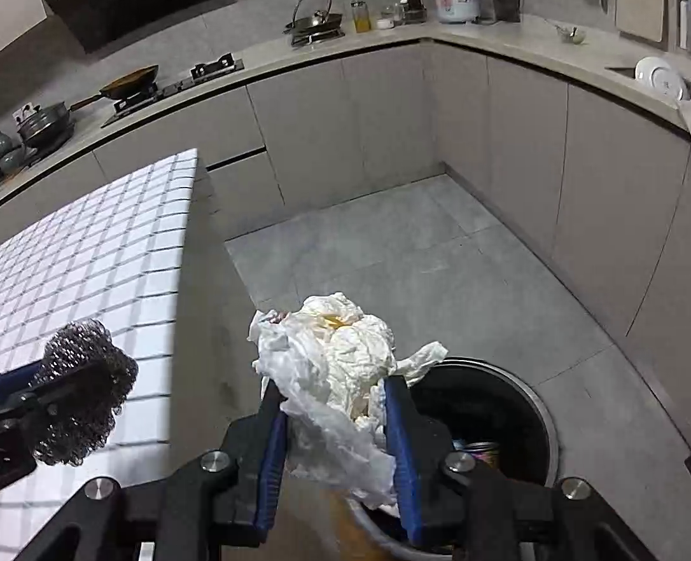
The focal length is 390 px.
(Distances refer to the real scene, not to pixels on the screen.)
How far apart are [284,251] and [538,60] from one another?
4.421 ft

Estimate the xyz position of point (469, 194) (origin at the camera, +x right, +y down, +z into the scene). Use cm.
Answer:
(63.2, -43.7, 188.0)

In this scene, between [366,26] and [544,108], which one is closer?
[544,108]

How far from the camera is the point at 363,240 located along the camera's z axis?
5.790ft

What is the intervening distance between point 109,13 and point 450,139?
189.3cm

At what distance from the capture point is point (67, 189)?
1.507 metres

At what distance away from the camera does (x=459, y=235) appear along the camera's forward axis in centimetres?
167.2

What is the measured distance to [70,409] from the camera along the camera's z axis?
0.132m

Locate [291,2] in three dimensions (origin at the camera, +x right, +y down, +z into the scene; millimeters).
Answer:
(-281, -1529, 1731)

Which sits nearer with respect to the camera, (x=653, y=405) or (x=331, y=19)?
(x=653, y=405)

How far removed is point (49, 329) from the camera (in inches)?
12.78

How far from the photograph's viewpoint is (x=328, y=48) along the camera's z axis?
1.530 m

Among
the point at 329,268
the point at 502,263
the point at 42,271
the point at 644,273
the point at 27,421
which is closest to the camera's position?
the point at 27,421

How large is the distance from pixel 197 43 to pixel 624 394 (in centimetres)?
249.3

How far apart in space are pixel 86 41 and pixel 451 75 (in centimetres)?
187.7

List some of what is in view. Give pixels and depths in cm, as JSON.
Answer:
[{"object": "tissue", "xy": [336, 364], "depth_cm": 11.7}, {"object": "bin", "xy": [534, 408], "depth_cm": 38.3}, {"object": "steel wool", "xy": [81, 427], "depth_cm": 13.7}]

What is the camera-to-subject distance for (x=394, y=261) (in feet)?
5.345

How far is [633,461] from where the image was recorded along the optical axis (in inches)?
31.73
